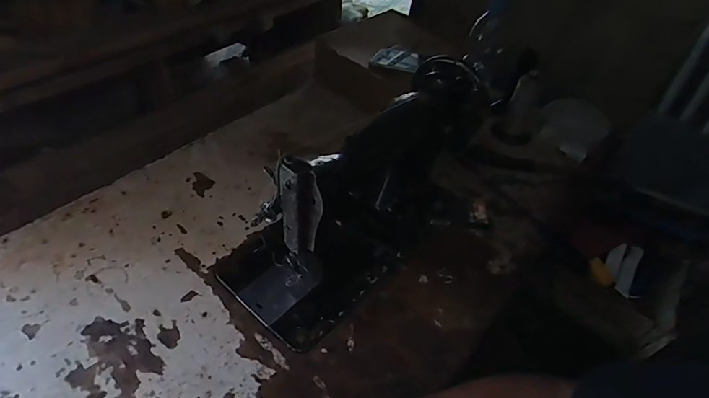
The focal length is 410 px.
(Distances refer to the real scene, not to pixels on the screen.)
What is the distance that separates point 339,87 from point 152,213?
1.419 feet

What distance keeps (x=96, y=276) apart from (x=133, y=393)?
173 mm

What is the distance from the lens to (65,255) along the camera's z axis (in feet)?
1.823

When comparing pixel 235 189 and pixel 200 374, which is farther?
pixel 235 189

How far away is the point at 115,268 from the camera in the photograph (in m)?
0.547

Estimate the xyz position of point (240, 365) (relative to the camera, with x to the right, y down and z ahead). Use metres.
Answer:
(-0.132, 0.193, 0.476)

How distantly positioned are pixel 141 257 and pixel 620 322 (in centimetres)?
74.8

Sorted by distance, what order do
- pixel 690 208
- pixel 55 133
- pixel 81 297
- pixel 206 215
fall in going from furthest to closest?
pixel 690 208
pixel 55 133
pixel 206 215
pixel 81 297

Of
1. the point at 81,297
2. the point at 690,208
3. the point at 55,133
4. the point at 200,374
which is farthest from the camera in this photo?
the point at 690,208

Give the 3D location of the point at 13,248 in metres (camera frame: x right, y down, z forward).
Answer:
(-0.460, 0.067, 0.554)

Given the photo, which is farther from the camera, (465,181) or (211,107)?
(211,107)

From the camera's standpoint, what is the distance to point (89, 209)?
24.03 inches

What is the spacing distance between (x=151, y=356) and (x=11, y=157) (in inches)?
16.96

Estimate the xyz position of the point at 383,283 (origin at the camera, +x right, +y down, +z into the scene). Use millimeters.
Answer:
(40, 117, 567)

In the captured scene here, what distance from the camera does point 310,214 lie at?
1.547 feet

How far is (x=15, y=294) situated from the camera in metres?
0.512

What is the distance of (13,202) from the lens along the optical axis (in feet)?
2.080

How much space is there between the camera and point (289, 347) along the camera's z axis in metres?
0.494

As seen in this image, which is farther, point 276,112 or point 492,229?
point 276,112

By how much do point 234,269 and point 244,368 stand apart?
13.8 centimetres

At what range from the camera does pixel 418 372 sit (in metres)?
0.484

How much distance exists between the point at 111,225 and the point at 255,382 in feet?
1.050

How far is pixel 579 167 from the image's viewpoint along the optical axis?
0.808 m
